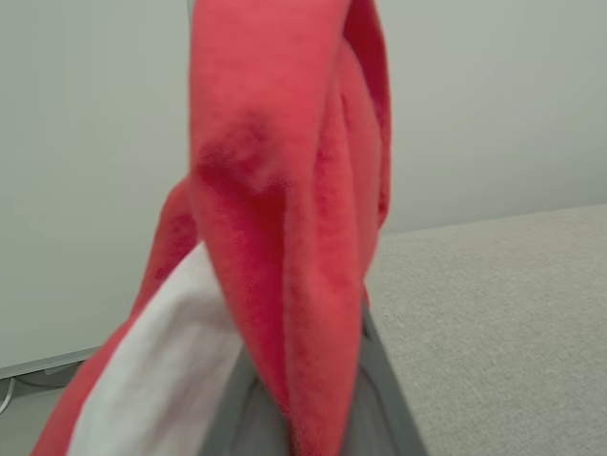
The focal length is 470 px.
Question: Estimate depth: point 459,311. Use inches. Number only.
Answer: 15

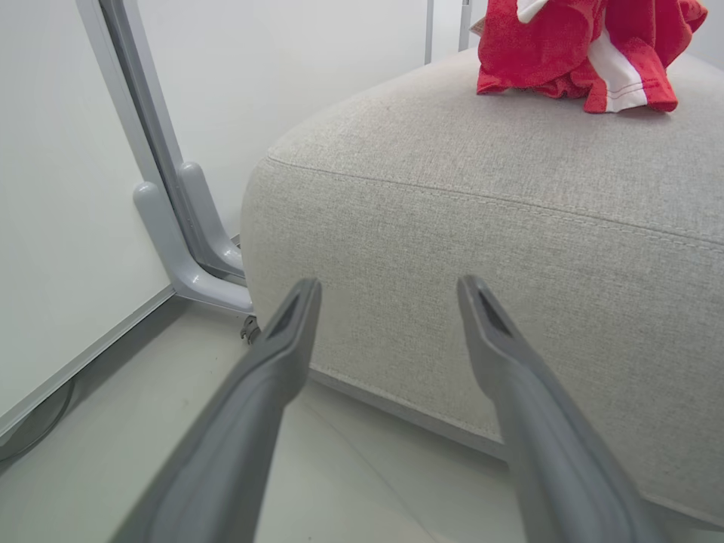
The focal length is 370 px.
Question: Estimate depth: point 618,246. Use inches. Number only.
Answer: 8

